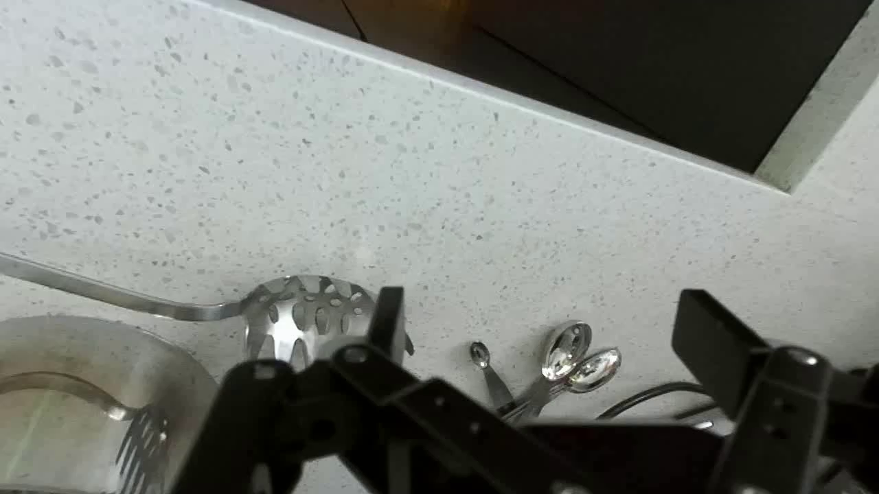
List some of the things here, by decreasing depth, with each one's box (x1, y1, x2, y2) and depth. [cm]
- black cable: [597, 381, 710, 419]; 42.3 cm
- silver measuring spoon: [499, 348, 622, 421]; 37.9 cm
- silver measuring spoon: [469, 341, 514, 414]; 37.1 cm
- silver measuring spoon: [521, 320, 592, 419]; 35.6 cm
- metal slotted spoon: [0, 253, 375, 370]; 26.4 cm
- clear glass bowl: [0, 316, 217, 494]; 21.3 cm

